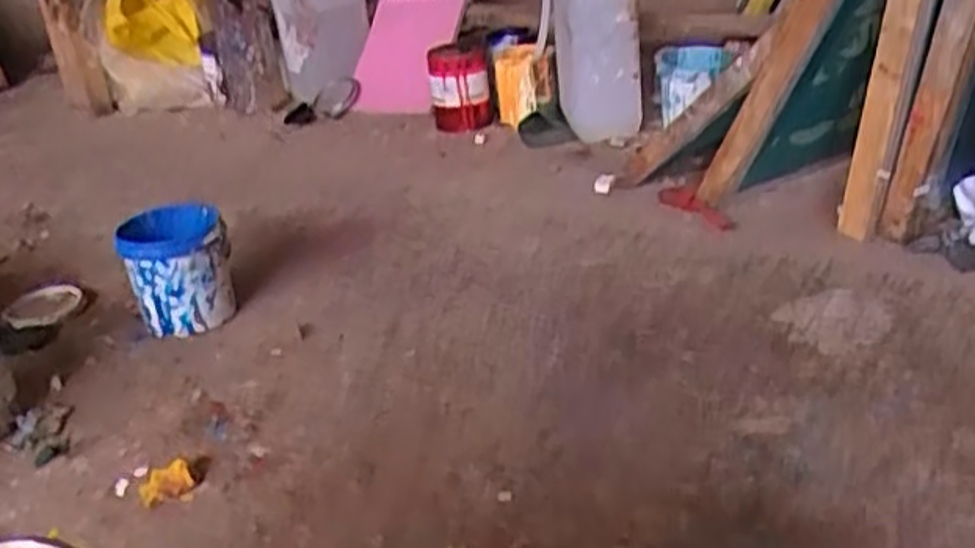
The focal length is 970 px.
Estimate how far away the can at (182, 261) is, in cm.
118.4
